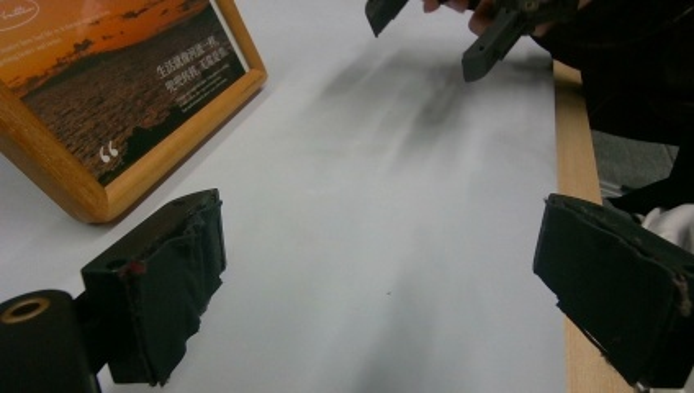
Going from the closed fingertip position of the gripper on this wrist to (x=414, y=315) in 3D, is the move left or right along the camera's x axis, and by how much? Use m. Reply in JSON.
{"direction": "right", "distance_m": 0.020}

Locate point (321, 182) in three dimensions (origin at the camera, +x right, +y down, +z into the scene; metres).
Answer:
(-0.014, -0.008, 0.213)

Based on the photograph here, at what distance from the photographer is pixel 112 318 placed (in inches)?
2.42

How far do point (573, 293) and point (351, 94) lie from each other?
0.798ft

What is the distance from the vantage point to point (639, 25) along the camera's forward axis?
0.917 ft

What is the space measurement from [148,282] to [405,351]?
0.368ft

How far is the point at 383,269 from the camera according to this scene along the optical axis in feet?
0.57

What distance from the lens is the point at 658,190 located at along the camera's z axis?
321 millimetres

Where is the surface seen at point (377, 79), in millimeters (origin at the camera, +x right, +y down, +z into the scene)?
(29, -104, 317)

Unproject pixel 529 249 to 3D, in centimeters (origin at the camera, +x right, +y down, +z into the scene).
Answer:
(9.9, 2.9, 19.0)

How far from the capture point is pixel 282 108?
10.54 inches

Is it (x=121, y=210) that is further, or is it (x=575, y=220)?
(x=121, y=210)

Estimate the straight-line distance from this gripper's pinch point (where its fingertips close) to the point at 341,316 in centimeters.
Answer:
6.3

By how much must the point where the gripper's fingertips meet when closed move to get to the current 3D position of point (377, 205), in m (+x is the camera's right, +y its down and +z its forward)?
(0.008, -0.001, 0.092)

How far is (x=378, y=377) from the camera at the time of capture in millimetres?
137

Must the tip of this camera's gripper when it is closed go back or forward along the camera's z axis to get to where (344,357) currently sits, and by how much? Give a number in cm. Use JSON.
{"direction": "forward", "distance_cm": 2.9}

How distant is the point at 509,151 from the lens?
0.837ft

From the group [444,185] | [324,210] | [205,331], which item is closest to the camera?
[205,331]

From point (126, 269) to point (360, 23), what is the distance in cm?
42.1

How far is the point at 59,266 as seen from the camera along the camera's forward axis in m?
0.16

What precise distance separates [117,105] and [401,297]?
0.17 meters

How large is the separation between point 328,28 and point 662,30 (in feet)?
0.98

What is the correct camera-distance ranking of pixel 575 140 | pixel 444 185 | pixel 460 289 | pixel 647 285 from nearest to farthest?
pixel 647 285, pixel 460 289, pixel 444 185, pixel 575 140

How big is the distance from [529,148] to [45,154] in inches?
11.27

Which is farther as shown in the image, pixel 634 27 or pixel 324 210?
pixel 634 27

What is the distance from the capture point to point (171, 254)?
2.76 inches

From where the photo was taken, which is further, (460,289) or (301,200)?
(301,200)
